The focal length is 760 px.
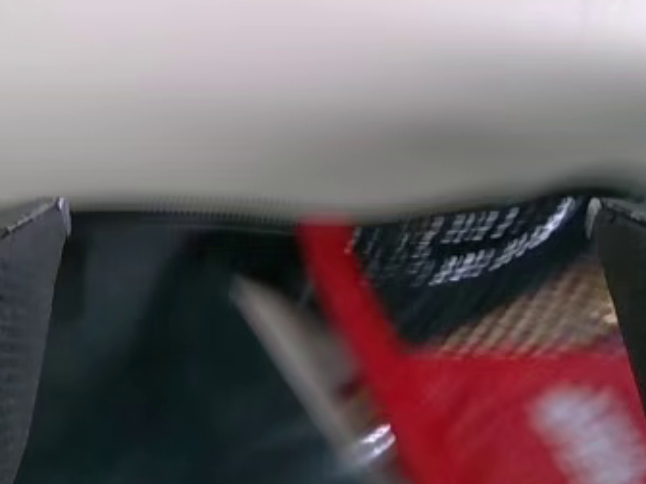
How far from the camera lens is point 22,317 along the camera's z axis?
0.080 meters

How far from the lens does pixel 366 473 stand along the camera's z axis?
6.49 inches

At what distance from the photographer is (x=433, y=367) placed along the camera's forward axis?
18.5 centimetres

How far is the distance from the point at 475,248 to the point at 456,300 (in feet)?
0.068

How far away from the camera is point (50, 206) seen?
0.300ft

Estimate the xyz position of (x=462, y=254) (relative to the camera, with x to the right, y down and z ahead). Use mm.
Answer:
(38, 3, 213)

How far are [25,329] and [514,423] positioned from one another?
0.412 ft

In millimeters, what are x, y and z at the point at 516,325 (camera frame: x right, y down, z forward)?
(48, 21, 197)

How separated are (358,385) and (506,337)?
0.041 m

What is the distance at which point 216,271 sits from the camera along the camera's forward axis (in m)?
0.196

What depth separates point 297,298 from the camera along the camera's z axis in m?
0.194

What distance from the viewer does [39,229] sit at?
87 mm

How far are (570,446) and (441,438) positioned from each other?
0.028 metres

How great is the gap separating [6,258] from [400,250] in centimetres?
14.4

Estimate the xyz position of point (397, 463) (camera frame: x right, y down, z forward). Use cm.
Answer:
(1.5, 4.7, 16.8)

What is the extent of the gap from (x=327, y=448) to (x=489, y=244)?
8.0 centimetres

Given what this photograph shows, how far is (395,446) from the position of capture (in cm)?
17.0

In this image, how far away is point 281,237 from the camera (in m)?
0.207
